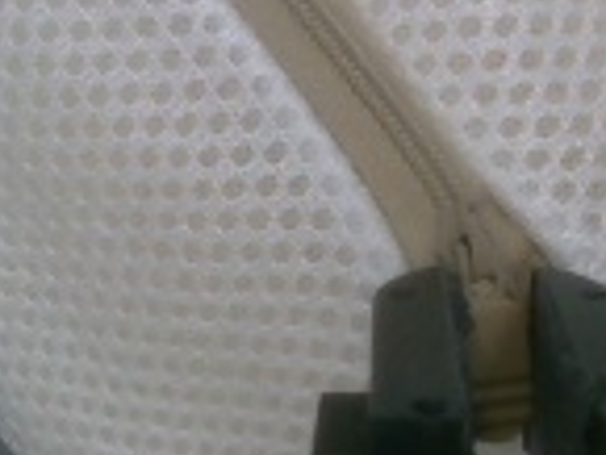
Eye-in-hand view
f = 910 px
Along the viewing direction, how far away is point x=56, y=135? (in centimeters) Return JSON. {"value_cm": 12}
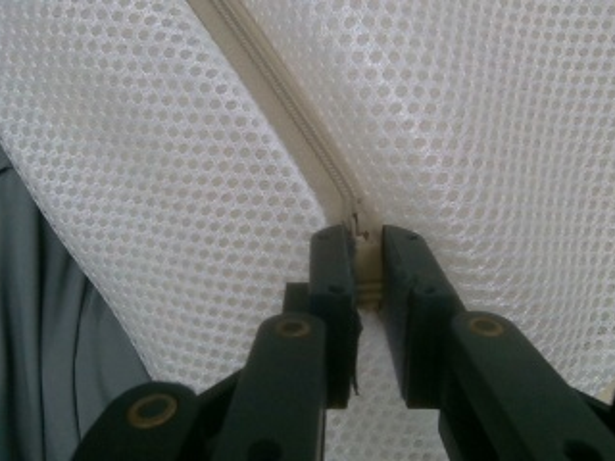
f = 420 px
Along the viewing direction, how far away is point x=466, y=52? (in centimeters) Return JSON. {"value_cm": 10}
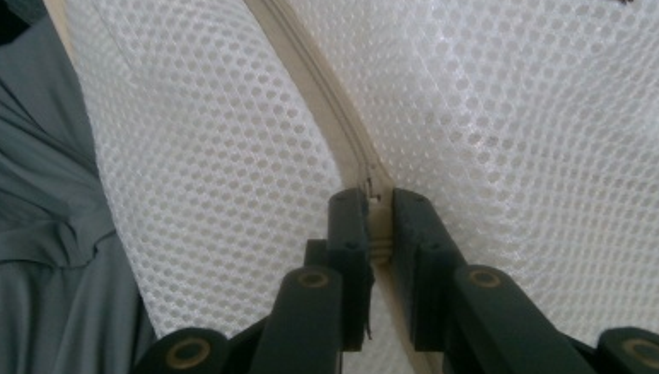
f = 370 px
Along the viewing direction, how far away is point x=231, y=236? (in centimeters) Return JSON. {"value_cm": 10}
